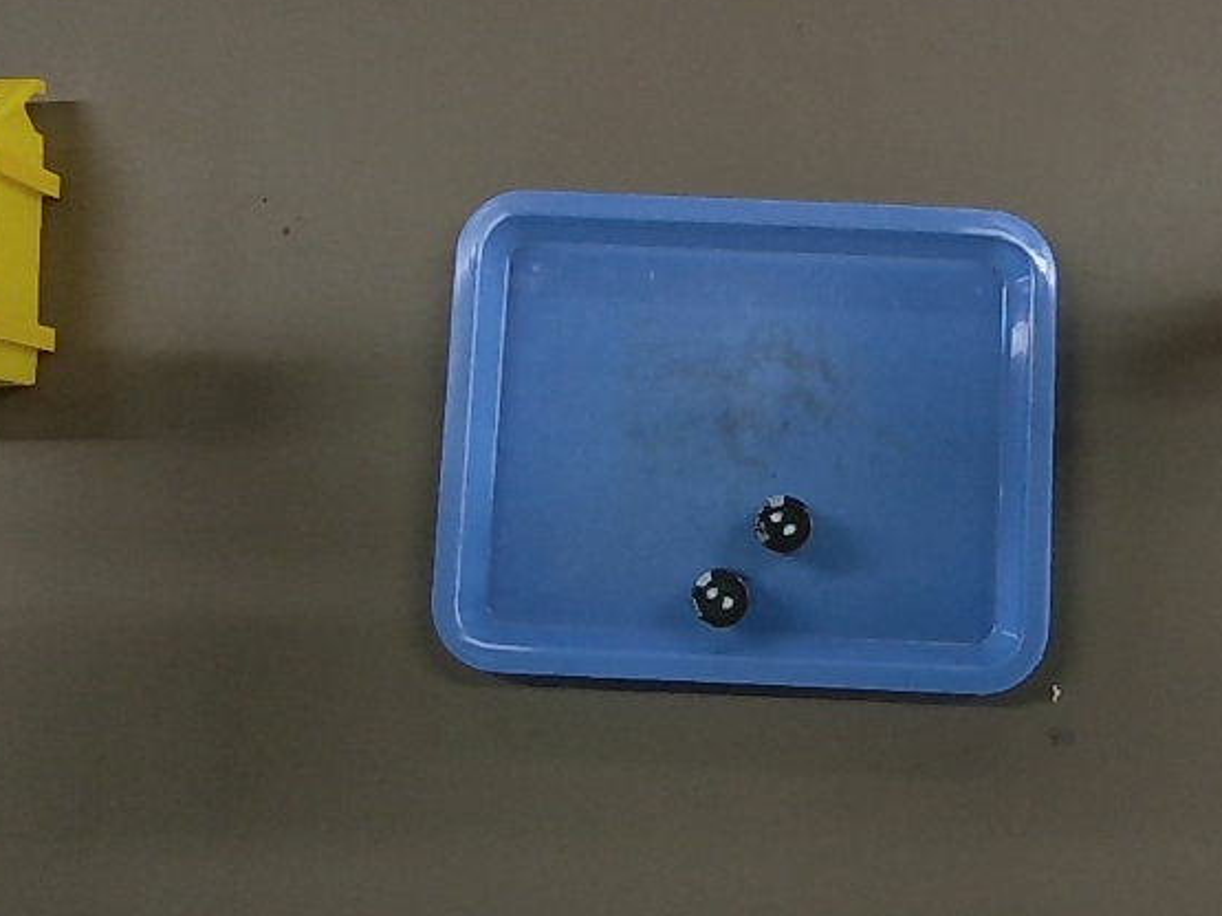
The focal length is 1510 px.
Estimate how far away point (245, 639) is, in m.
0.842
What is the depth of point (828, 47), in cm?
87.9
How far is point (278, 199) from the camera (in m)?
0.874
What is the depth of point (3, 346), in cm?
82.0
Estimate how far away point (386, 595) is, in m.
0.845
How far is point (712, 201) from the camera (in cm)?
84.4
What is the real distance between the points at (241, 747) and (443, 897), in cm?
14.0
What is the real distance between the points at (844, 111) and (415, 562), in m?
0.354
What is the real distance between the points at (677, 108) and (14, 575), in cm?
45.5
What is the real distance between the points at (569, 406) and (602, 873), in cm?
25.6
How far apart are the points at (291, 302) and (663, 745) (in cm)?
32.9
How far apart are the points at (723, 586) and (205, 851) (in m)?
0.321
